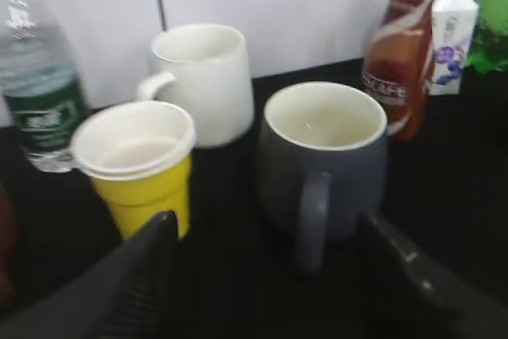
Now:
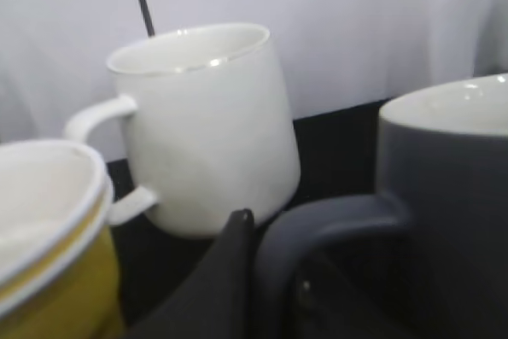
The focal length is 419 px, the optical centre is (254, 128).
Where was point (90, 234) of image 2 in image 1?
[195, 141]
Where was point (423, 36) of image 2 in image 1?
[333, 30]
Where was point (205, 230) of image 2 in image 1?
[206, 144]
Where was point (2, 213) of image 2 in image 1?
[134, 133]
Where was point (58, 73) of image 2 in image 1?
[103, 44]
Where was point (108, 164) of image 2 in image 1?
hidden
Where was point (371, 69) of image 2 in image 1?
[300, 49]
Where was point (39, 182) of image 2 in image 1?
[152, 120]
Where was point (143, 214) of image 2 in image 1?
hidden
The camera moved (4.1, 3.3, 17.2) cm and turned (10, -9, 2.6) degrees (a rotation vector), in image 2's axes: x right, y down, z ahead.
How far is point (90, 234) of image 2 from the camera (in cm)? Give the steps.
Same point in image 1: (195, 141)
Lens distortion: small
With the camera's turn undone = (195, 141) rotated by (-10, 9, -2.6) degrees = (263, 216)
Parallax in x = 263 - 90 = 173 px
Pixels from centre = 263 - 254 = 9 px
Depth = (focal length · move right - pixels from centre · move ahead) / parallax = (419 · 4.1 - 9 · 17.2) / 173 = (1717.9 - 154.8) / 173 = 1563.1 / 173 = 9.0 cm
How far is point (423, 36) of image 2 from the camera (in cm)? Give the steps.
Same point in image 1: (333, 30)
Lens distortion: small
With the camera's turn undone = (333, 30) rotated by (-10, 9, -2.6) degrees = (398, 97)
Parallax in y = 97 - 36 = 61 px
Pixels from centre = 97 - 128 = -31 px
Depth = (focal length · move down - pixels from centre · move ahead) / parallax = (419 · 3.3 - (-31) · 17.2) / 61 = (1382.7 - (-533.2)) / 61 = 1915.9 / 61 = 31.4 cm
